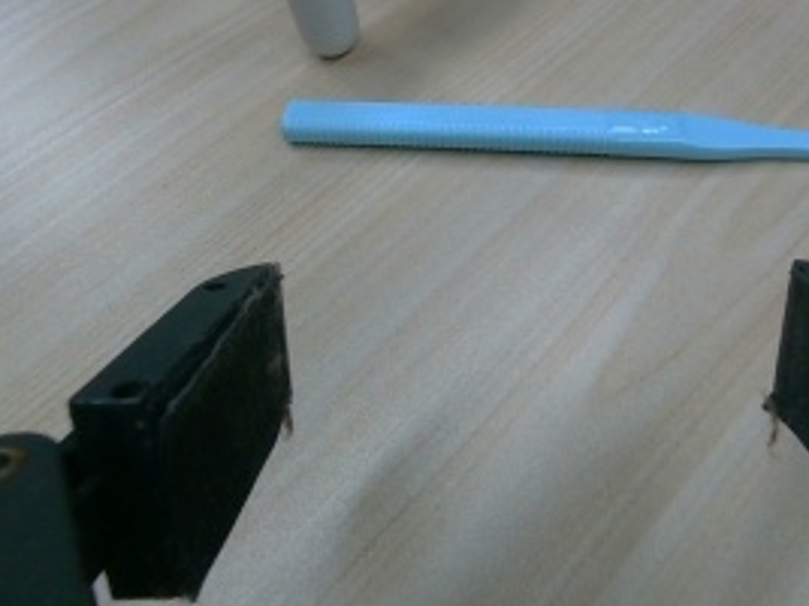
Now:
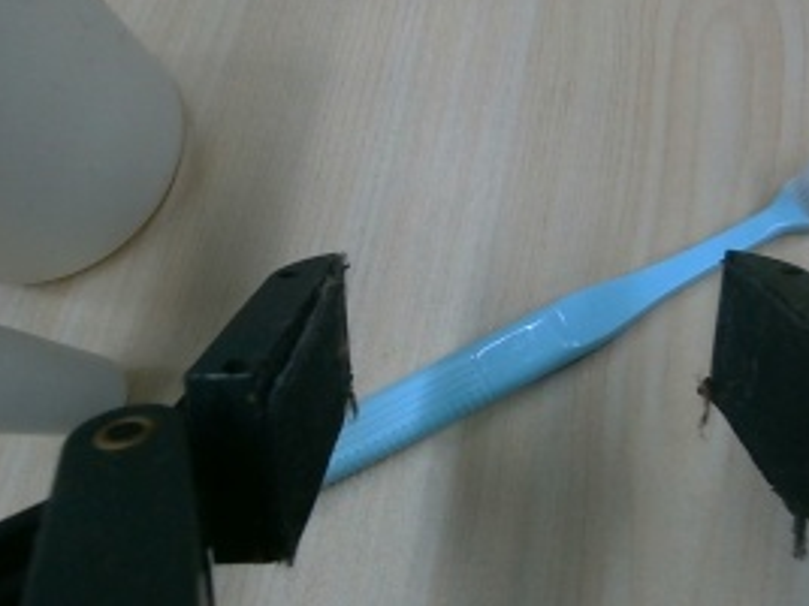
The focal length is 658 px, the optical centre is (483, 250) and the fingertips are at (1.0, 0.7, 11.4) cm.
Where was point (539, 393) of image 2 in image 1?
[641, 170]
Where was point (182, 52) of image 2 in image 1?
out of view
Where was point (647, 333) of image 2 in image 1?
[748, 172]
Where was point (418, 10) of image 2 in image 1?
out of view
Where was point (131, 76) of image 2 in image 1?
out of view
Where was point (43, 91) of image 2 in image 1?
out of view
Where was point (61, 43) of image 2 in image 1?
out of view
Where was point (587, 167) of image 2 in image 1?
[759, 64]
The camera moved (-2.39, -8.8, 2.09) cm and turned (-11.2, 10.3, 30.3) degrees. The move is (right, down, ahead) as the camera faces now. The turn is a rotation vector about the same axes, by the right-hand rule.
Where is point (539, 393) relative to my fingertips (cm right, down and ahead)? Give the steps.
Same point in image 1: (641, 170)
Lens distortion: small
Corrected for the turn = (641, 170) rotated by (11.2, -10.3, -30.3) degrees = (432, 2)
Parallax in y = 2 - 393 = -391 px
Pixels from centre = 2 - 250 = -248 px
Depth = (focal length * move down - pixels from centre * move ahead) / parallax = (658 * (-8.8) - (-248) * 2.09) / (-391) = (-5790.4 - (-518.32)) / (-391) = -5272.08 / (-391) = 13.5 cm
Right of the camera = (x - centre x) * depth / focal length = (539 - 483) * 13.5 / 658 = 1.1 cm
Down from the camera = (y - centre y) * depth / focal length = (393 - 250) * 13.5 / 658 = 2.9 cm
From the fingertips = (right, down, depth) - fingertips = (1.1, 2.9, 13.5) - (1.0, 0.7, 11.4) = (0.1, 2.2, 2.1) cm
Between the fingers? no
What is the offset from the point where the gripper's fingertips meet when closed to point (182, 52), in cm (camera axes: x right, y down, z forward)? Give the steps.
Same point in image 1: out of view, so can't triangulate
Depth ≈ 17.6 cm
Right of the camera = (x - centre x) * depth / focal length = (182 - 483) * 17.6 / 658 = -8.1 cm
Down from the camera = (y - centre y) * depth / focal length = (52 - 250) * 17.6 / 658 = -5.3 cm
From the fingertips = (right, down, depth) - fingertips = (-8.1, -5.3, 17.6) - (1.0, 0.7, 11.4) = (-9.1, -6.0, 6.2) cm
Between the fingers? no
